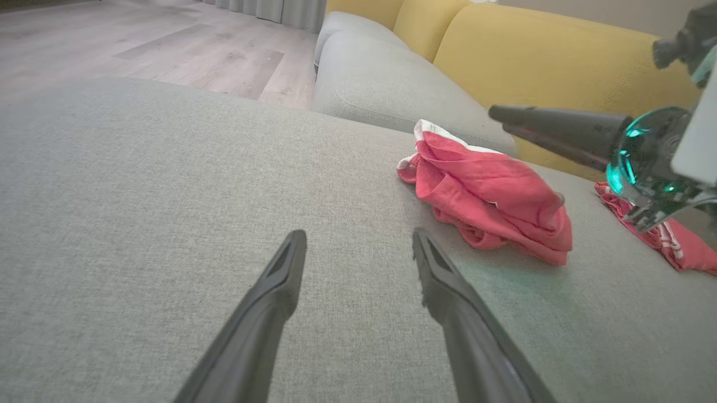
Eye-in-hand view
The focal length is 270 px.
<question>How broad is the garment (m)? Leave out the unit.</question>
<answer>0.090</answer>
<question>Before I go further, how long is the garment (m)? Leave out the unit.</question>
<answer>0.181</answer>
